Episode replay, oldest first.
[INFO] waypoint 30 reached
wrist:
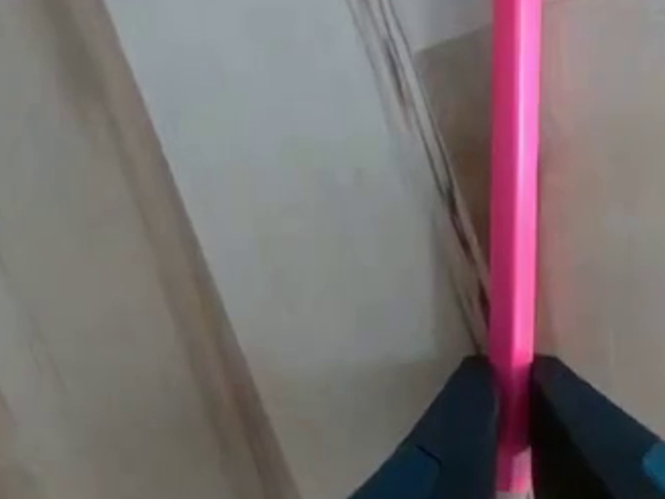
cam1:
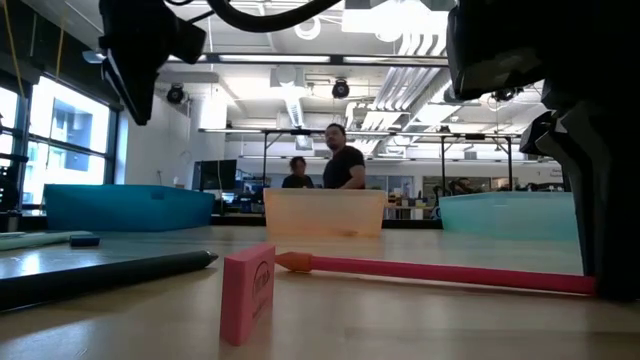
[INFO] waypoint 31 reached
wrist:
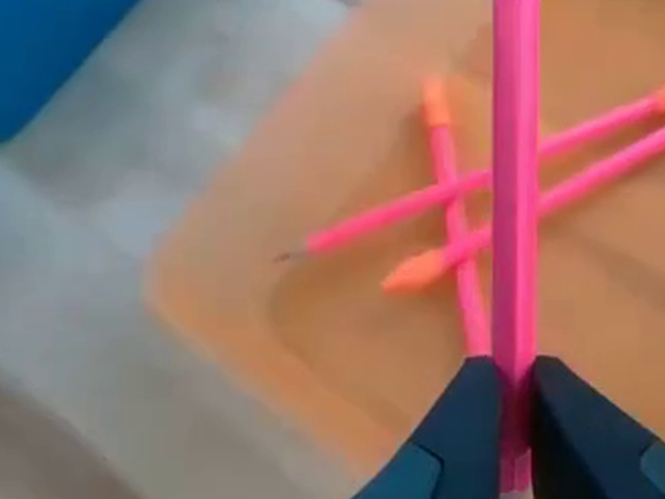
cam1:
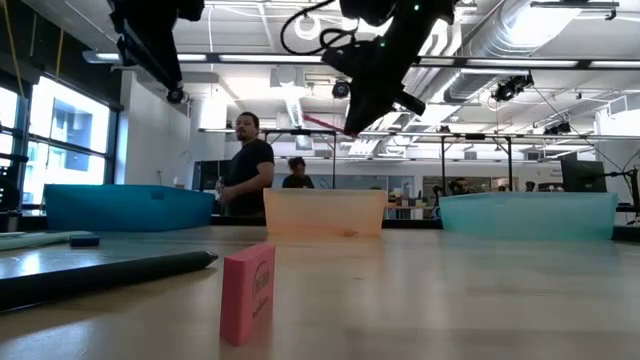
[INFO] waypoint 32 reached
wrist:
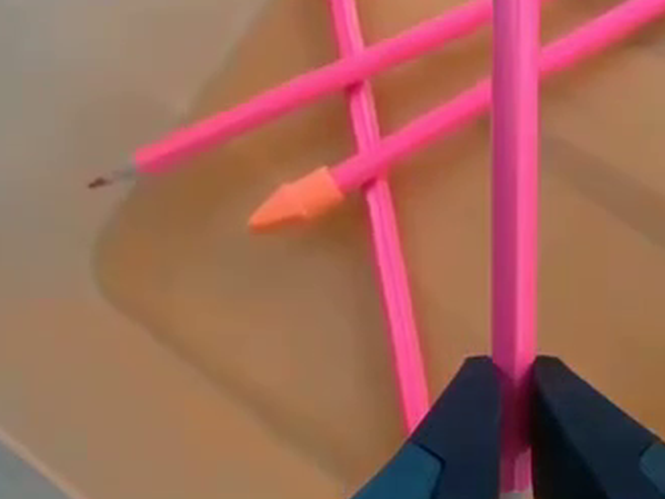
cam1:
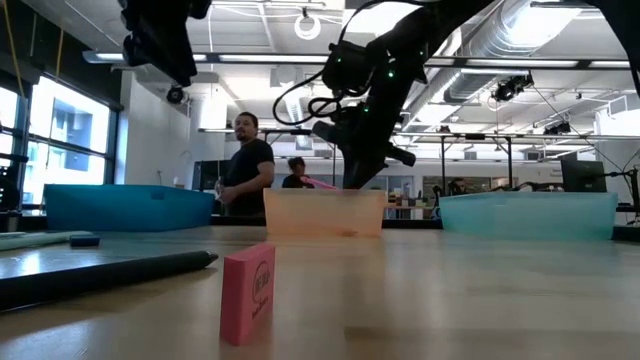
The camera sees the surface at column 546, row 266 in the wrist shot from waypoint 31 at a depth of 0.25 meters.
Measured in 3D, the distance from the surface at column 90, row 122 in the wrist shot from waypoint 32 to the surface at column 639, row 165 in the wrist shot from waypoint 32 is 0.16 meters.
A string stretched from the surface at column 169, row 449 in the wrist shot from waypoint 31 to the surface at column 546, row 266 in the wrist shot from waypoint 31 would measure 0.17 meters.
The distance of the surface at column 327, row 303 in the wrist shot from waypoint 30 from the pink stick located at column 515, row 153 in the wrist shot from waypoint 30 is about 0.03 meters.
